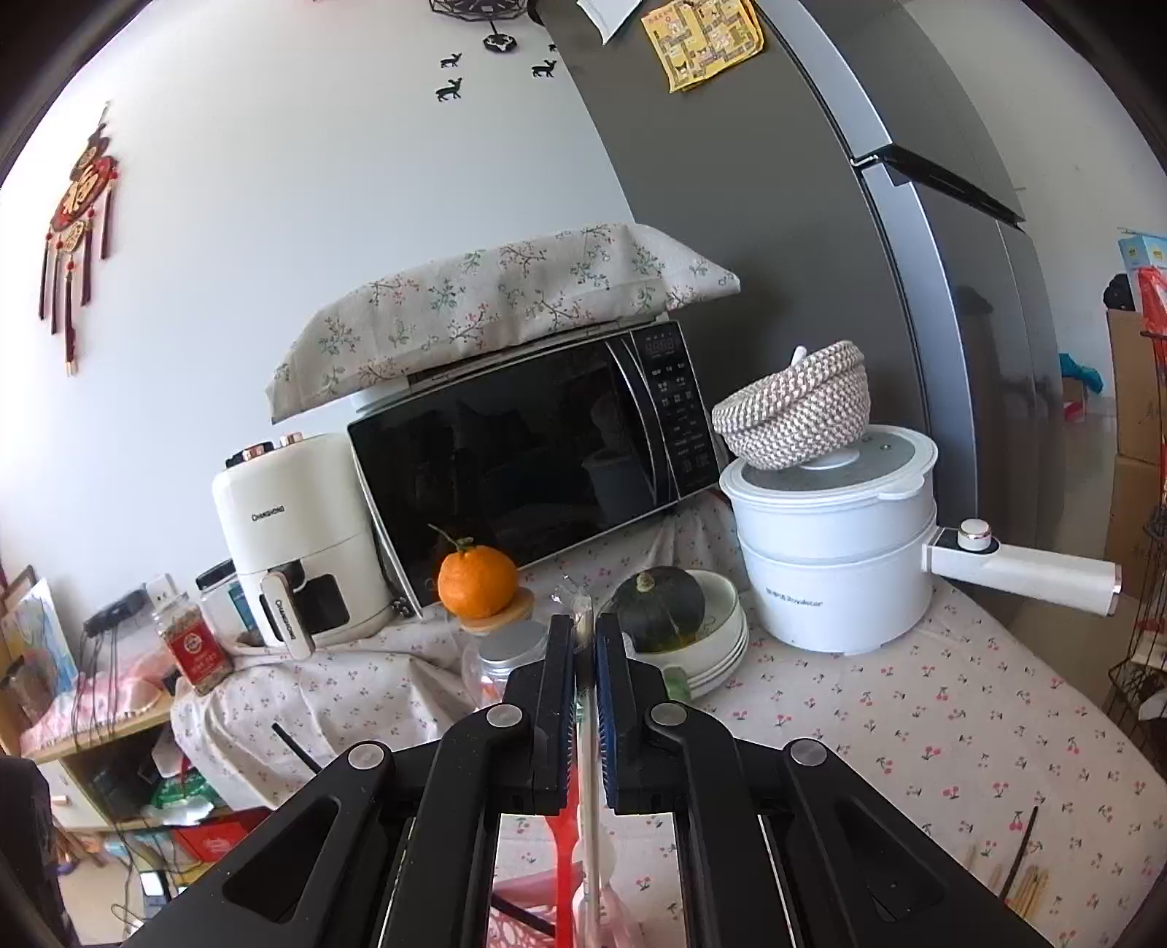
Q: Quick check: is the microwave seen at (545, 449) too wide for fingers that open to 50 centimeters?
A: no
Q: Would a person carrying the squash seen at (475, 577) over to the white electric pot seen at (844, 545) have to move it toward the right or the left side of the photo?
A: right
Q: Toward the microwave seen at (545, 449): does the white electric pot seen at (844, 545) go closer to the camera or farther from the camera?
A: farther
